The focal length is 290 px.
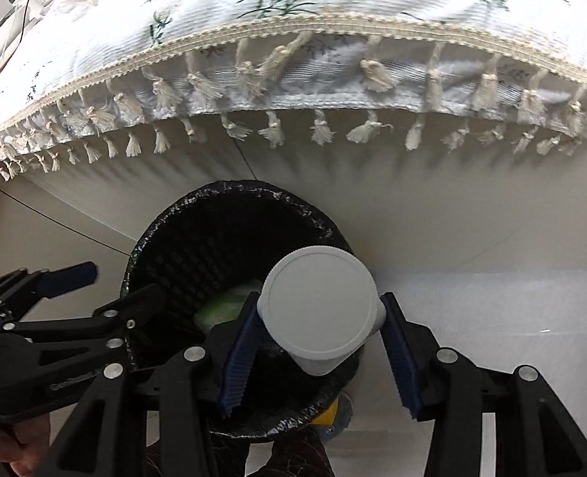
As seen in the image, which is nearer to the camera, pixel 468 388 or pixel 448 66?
pixel 468 388

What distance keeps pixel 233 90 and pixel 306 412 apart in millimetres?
270

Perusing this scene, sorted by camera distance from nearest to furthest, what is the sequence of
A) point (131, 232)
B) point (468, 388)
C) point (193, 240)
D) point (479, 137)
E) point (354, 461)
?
point (468, 388) < point (479, 137) < point (193, 240) < point (131, 232) < point (354, 461)

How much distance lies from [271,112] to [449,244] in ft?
1.37

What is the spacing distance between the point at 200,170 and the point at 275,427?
0.908 feet

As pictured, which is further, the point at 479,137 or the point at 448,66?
the point at 479,137

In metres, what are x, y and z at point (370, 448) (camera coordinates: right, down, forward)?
(0.228, 0.695, 0.727)

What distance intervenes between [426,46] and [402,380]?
133 millimetres

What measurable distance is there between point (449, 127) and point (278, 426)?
0.29 m

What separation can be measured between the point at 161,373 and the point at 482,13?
0.585 ft

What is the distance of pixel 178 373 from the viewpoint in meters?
0.07

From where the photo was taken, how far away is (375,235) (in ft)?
1.41

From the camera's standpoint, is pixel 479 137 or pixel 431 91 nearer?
pixel 431 91

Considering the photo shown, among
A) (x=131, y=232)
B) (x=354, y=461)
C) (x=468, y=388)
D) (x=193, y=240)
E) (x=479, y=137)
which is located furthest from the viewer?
(x=354, y=461)

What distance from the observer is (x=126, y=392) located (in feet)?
0.20

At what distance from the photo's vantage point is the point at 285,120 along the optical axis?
0.559 ft

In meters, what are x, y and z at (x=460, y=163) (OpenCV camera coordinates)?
(0.148, -0.067, 0.219)

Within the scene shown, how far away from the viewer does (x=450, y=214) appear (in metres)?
0.33

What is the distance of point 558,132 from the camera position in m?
0.12

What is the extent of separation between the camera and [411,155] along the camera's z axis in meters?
0.22

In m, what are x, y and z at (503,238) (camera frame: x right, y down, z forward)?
(0.354, 0.002, 0.389)

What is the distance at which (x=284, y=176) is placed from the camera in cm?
29.0

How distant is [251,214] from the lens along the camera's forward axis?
339 millimetres
